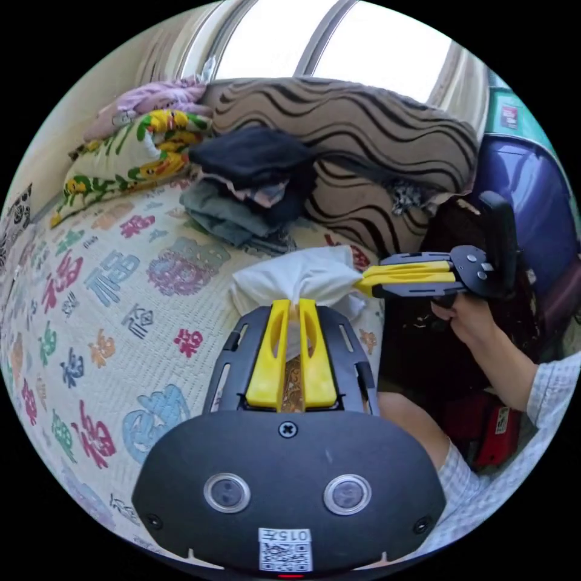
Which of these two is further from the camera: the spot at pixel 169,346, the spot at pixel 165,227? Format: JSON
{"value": "spot at pixel 165,227"}
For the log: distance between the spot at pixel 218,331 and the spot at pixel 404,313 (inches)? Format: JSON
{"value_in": 21.6}
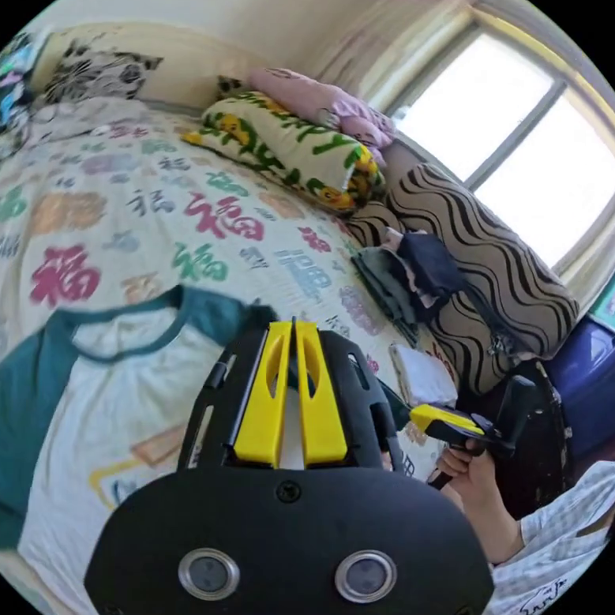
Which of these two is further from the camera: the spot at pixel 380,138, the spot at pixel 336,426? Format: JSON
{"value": "spot at pixel 380,138"}
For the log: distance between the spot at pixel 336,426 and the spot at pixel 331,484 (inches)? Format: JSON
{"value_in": 0.9}
